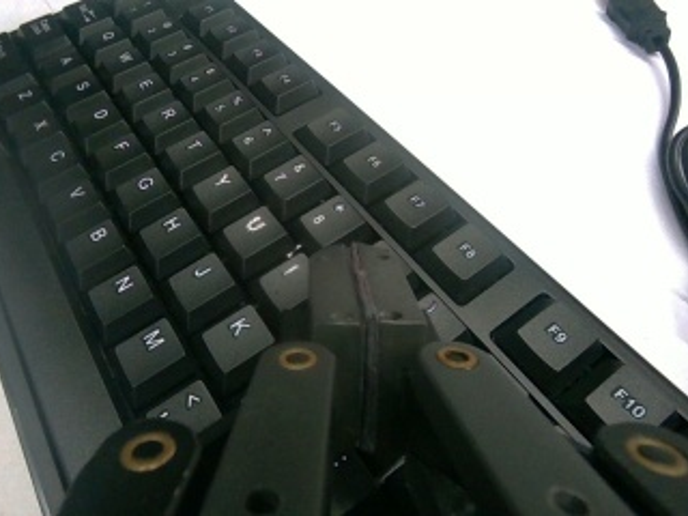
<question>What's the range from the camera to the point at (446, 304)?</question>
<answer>11.6 cm</answer>
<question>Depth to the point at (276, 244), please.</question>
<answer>12.2 cm</answer>
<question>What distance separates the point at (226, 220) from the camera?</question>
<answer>13.0 cm</answer>
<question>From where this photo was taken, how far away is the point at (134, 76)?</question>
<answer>16.2 cm</answer>
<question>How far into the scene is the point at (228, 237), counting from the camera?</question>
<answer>12.3 cm</answer>
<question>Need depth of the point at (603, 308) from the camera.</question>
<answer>14.0 cm</answer>
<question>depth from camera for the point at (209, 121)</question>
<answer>14.9 cm</answer>
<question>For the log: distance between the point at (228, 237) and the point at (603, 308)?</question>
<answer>10.8 cm</answer>
